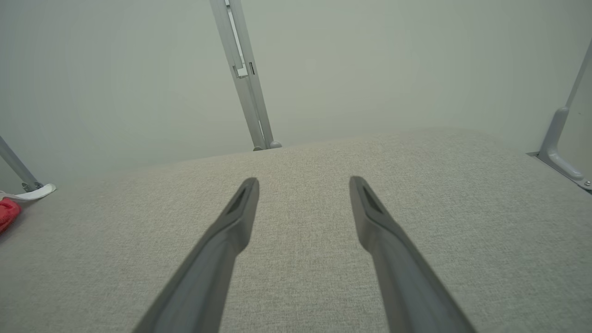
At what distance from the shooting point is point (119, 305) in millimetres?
214

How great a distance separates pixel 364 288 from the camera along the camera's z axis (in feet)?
0.633

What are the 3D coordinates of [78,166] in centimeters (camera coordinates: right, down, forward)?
(-84.8, 0.4, 85.9)

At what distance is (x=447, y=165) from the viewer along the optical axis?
1.062 feet

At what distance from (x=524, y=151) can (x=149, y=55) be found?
1.279 metres

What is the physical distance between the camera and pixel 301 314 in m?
0.184

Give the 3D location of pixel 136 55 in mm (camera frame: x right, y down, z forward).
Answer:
(-461, -322, 645)

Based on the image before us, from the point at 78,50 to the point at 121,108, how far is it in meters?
0.195

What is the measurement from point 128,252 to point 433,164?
42.2 centimetres

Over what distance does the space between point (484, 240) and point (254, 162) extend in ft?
1.118

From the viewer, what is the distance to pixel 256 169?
39.4 centimetres

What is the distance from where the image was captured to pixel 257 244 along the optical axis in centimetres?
24.8

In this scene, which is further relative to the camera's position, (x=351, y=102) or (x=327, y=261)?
(x=351, y=102)

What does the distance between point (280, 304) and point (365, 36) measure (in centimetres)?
67.0

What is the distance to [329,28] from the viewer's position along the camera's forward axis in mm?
611

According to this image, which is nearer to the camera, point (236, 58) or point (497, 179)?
point (497, 179)

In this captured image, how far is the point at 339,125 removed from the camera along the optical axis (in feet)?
2.495

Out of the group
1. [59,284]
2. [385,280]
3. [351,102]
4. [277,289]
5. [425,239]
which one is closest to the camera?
[385,280]

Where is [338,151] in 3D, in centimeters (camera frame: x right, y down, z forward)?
(8.1, -2.7, 41.5)

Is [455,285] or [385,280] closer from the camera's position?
[385,280]

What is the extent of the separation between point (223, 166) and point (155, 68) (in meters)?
0.473

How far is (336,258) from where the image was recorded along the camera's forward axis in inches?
8.67

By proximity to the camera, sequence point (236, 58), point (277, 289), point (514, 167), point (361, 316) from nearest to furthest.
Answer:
1. point (361, 316)
2. point (277, 289)
3. point (514, 167)
4. point (236, 58)
